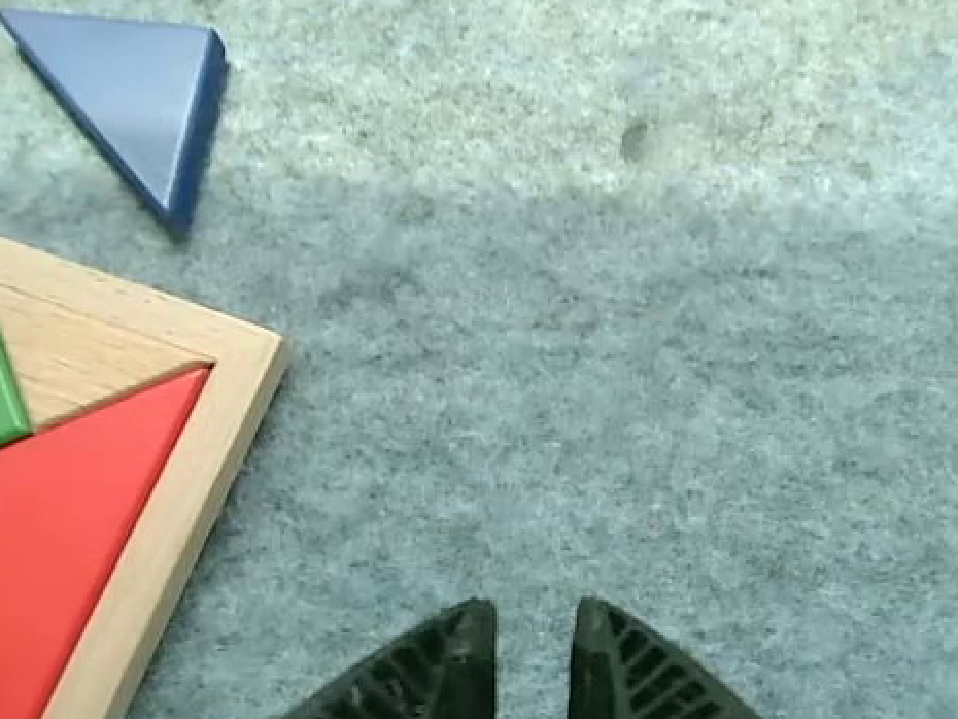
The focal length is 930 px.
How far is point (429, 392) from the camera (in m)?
0.184
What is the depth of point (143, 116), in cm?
19.1
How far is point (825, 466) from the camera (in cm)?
18.2
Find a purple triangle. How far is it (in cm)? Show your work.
Pixel: (130, 81)
Opposite edges: (83, 130), (205, 27)
Apparent size = √((205 - 83)² + (130 - 27)²) = 160 px
Actual size ≈ 3.3 cm
Distance = focal length · actual size / apparent size = 930 · 3.3 / 160 = 19.2 cm
